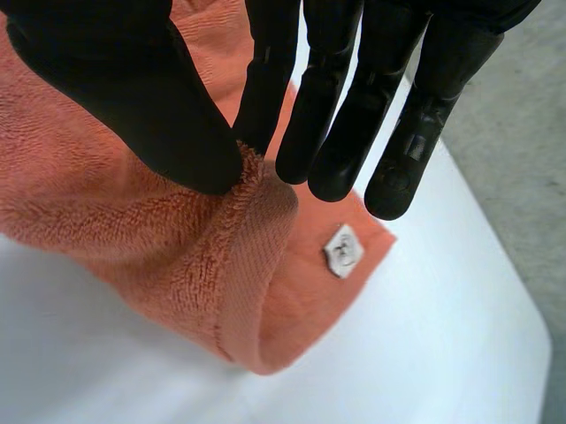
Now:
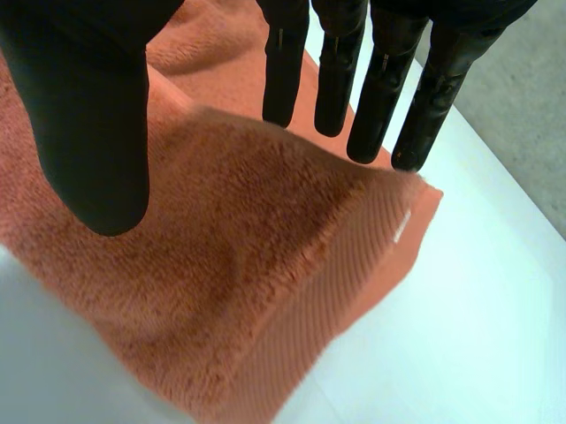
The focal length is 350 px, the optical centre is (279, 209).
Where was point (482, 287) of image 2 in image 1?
[419, 323]
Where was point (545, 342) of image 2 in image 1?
[468, 376]
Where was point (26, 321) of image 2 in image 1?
[15, 332]
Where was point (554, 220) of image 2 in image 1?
[515, 261]
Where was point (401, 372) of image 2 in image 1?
[321, 394]
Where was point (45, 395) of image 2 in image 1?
[22, 390]
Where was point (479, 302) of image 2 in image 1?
[413, 337]
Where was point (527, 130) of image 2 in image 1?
[504, 174]
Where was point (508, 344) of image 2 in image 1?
[430, 377]
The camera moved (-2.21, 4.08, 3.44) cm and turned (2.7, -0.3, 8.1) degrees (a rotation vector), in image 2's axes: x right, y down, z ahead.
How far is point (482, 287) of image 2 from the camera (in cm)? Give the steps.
Same point in image 1: (419, 323)
Lens distortion: small
Without the rotation = (419, 323) rotated by (-2.7, 0.3, -8.1) degrees = (439, 320)
Disparity in x = 439 - 482 = -43 px
Pixels from centre = 439 - 279 = 160 px
Depth = (focal length * move right - pixels from centre * move ahead) / disparity = (350 * (-2.21) - 160 * 3.44) / (-43) = (-773.5 - 550.4) / (-43) = -1323.9 / (-43) = 30.8 cm
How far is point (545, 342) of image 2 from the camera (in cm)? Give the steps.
Same point in image 1: (468, 376)
Lens distortion: small
Without the rotation = (468, 376) rotated by (-2.7, 0.3, -8.1) degrees = (498, 368)
Disparity in x = 498 - 545 = -47 px
Pixels from centre = 498 - 279 = 219 px
Depth = (focal length * move right - pixels from centre * move ahead) / disparity = (350 * (-2.21) - 219 * 3.44) / (-47) = (-773.5 - 753.36) / (-47) = -1526.86 / (-47) = 32.5 cm
